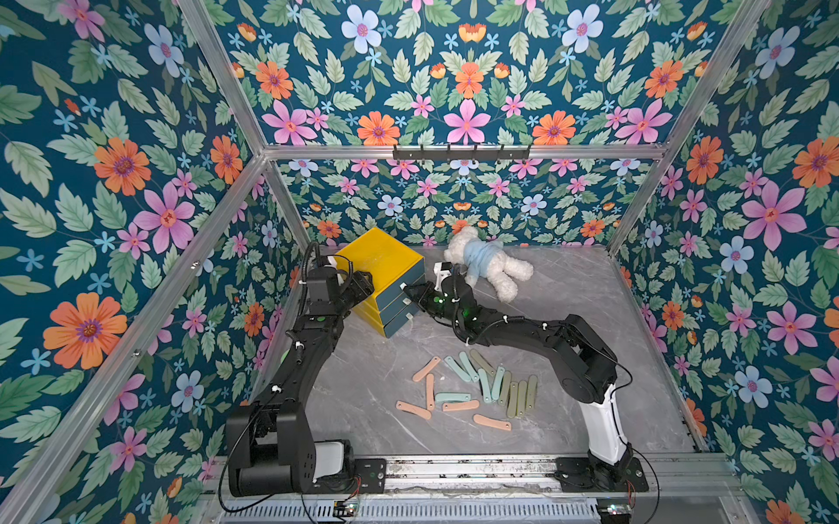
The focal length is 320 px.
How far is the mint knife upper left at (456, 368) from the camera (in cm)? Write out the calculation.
Actual size ~ 9.5 cm
Endpoints: (445, 356), (468, 381)
Size in the image = sqrt((468 - 445)**2 + (381 - 356)**2) = 34 px
Depth = focal length * actual size / size in the image = 320 * 9.5 / 34 = 89.4 cm
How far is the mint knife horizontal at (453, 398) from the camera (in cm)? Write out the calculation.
Actual size ~ 9.8 cm
Endpoints: (435, 398), (471, 398)
Size in the image = 471 - 435 = 36 px
Depth = focal length * actual size / size in the image = 320 * 9.8 / 36 = 87.1 cm
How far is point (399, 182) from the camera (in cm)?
104.4
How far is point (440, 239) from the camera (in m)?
1.229
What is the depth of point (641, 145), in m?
0.941
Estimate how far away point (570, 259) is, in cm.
119.3
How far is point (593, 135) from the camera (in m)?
0.924
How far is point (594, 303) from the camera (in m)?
1.066
